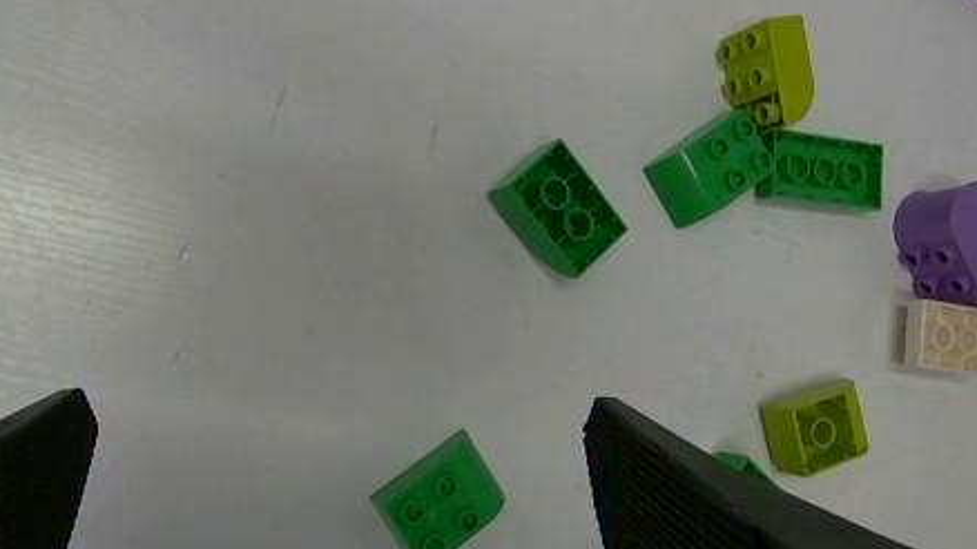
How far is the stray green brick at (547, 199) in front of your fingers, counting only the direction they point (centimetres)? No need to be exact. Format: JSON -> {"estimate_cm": 18}
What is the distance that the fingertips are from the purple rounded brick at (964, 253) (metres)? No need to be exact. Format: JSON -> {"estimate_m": 0.37}
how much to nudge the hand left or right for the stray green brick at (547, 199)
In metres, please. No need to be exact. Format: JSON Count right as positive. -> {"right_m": 0.08}
